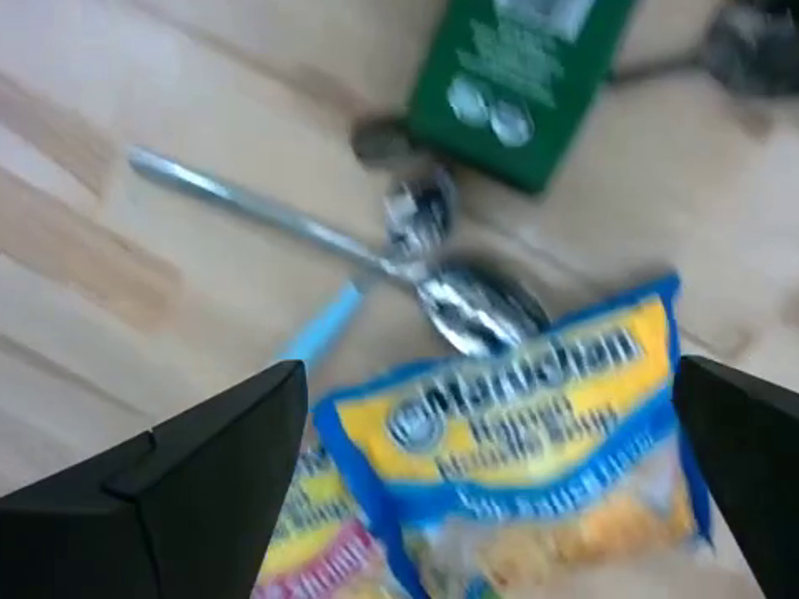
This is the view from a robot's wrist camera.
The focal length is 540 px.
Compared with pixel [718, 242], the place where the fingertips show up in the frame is lower.
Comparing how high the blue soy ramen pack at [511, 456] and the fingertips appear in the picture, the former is lower.
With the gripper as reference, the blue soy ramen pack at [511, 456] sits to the right.
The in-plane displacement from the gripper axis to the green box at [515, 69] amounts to 0.010 m to the right and 0.063 m up.
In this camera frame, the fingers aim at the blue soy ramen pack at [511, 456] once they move down.
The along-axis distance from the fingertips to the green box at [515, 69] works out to 0.097 m.
